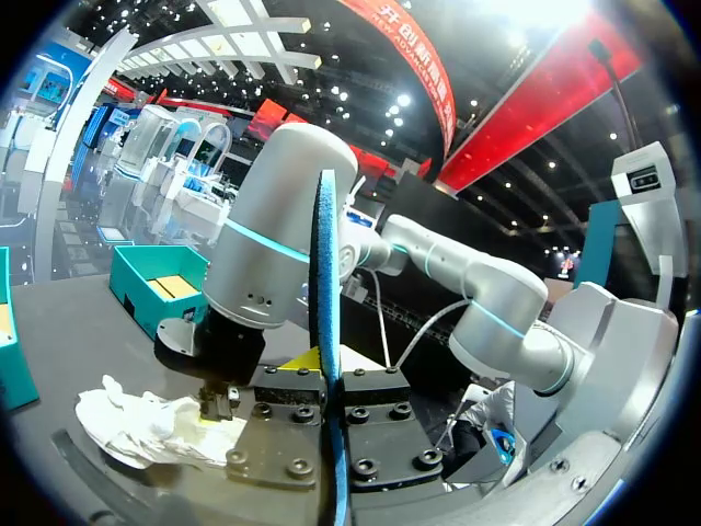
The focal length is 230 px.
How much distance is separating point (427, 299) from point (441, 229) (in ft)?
2.518

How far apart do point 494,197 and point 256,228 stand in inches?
270.46

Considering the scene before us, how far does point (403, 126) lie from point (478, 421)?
5.996m

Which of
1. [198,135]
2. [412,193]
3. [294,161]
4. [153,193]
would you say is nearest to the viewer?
[294,161]

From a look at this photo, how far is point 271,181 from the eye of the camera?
172 millimetres

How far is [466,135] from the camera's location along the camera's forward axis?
4207mm

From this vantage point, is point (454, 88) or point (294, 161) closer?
point (294, 161)

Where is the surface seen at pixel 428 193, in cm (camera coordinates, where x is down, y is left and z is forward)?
(-71.1, -89.0, 221.1)

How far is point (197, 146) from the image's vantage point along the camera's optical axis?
4.034 metres

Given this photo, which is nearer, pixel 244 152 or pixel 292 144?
pixel 292 144

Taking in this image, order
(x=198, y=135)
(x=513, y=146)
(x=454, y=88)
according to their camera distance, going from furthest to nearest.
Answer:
1. (x=198, y=135)
2. (x=454, y=88)
3. (x=513, y=146)

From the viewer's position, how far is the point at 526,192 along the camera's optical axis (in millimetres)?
4176

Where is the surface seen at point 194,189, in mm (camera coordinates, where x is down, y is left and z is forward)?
(-1599, 3235, 4140)

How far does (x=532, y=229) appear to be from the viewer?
4820mm

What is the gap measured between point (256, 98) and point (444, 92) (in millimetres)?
5651

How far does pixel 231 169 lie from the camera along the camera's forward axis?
5.704 metres

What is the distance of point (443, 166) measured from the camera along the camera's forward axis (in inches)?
205.61

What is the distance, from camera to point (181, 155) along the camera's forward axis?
13.137ft

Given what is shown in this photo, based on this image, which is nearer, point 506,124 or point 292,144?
point 292,144

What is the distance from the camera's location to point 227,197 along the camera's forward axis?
16.091 ft

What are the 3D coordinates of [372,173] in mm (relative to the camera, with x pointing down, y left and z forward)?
(-2547, -871, 6306)

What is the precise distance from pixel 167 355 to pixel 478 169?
5.370 metres

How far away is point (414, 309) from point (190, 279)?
219.3cm
